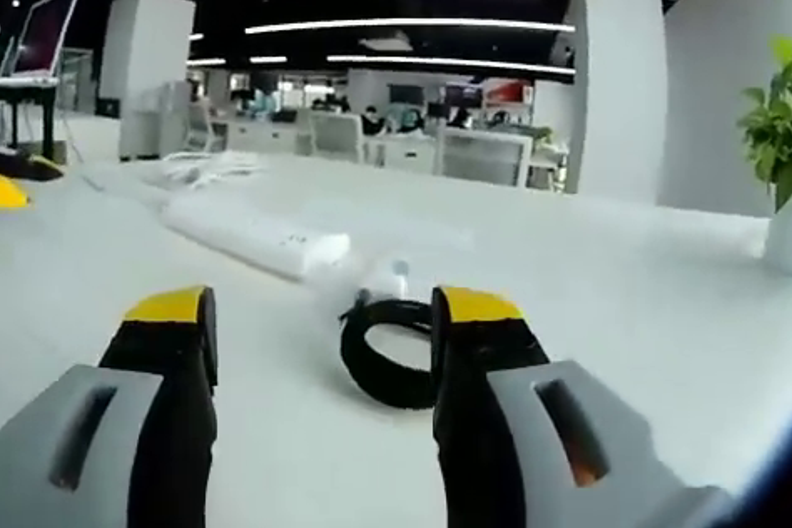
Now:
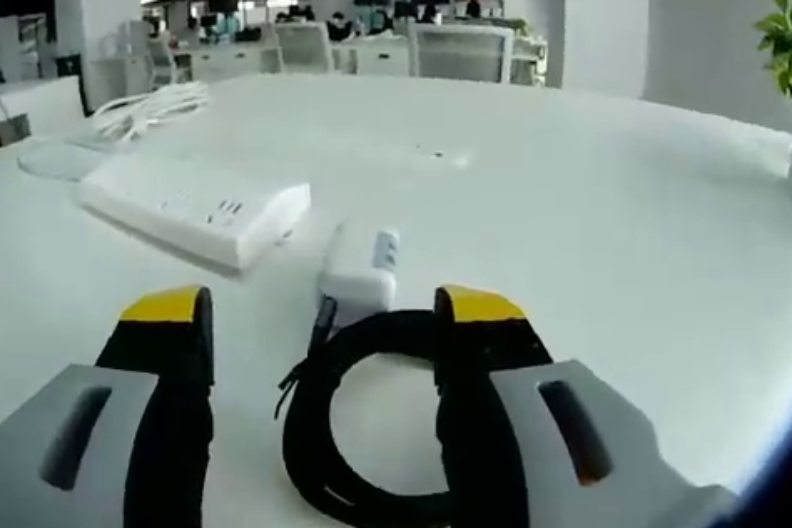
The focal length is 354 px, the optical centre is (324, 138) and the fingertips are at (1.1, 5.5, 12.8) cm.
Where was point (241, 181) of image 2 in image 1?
[297, 226]
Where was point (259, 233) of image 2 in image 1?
[317, 257]
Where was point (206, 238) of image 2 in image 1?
[278, 256]
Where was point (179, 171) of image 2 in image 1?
[245, 214]
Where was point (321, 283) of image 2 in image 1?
[357, 289]
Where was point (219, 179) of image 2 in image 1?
[280, 223]
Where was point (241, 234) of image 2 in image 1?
[306, 255]
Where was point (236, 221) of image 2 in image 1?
[302, 247]
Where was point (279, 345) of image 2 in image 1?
[326, 335]
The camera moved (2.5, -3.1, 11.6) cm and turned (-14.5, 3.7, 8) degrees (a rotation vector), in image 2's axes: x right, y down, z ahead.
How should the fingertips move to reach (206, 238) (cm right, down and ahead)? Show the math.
Match in image 1: (278, 256)
Lens distortion: small
With the camera's turn undone = (278, 256) rotated by (14.5, -3.7, -8) degrees = (268, 170)
Disparity in y = 170 - 238 = -68 px
Pixels from centre = 170 - 138 = 32 px
Depth = (focal length × move down - pixels from centre × move ahead) / disparity = (354 × (-3.1) - 32 × 11.6) / (-68) = (-1097.4 - 371.2) / (-68) = -1468.6 / (-68) = 21.6 cm
Right of the camera ≈ -7.8 cm
Down from the camera ≈ 6.5 cm
From the fingertips = (right, down, depth) - fingertips = (-7.8, 6.5, 21.6) - (1.1, 5.5, 12.8) = (-8.9, 1.0, 8.8) cm
Between the fingers? no
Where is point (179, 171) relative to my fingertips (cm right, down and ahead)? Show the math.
Match in image 1: (245, 214)
Lens distortion: too large to triangulate
Depth ≈ 28.1 cm
Right of the camera ≈ -12.3 cm
Down from the camera ≈ 2.8 cm
From the fingertips = (right, down, depth) - fingertips = (-12.3, 2.8, 28.1) - (1.1, 5.5, 12.8) = (-13.4, -2.7, 15.3) cm
Between the fingers? no
